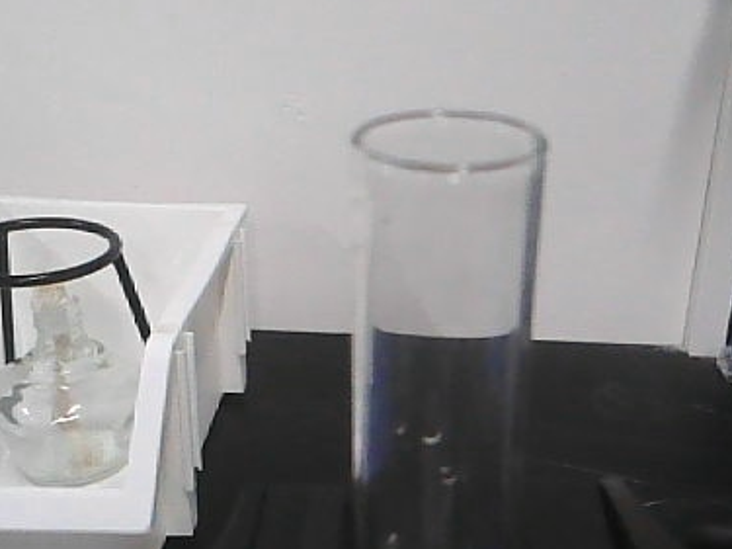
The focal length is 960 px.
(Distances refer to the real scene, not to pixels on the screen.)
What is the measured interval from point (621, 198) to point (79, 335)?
0.346 m

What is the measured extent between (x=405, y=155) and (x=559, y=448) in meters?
0.468

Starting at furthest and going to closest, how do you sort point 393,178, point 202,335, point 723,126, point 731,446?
point 723,126 > point 731,446 > point 202,335 > point 393,178

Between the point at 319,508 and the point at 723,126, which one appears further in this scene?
the point at 723,126

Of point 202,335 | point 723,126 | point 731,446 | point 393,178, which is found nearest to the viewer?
point 393,178

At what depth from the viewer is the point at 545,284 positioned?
0.653 meters

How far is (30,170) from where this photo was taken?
65.2 centimetres

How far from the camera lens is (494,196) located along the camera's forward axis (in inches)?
3.84

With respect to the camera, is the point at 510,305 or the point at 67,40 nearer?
the point at 510,305

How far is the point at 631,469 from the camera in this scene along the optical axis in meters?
0.520

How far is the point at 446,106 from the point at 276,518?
0.528 metres

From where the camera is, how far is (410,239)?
0.098 m

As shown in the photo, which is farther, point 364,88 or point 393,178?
point 364,88

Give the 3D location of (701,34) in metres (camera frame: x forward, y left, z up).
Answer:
(0.582, -0.204, 0.146)

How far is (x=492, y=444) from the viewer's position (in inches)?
3.91

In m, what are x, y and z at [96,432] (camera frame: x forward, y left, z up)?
(0.496, 0.135, -0.080)

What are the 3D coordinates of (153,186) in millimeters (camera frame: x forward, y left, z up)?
(649, 139, 57)

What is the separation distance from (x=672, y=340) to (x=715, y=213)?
0.318ft

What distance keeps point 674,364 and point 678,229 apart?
90 mm

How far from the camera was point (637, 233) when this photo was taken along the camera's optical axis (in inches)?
24.95

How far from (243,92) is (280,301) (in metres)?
0.145

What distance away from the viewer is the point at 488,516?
9.8 cm

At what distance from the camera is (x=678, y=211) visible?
62.6 cm
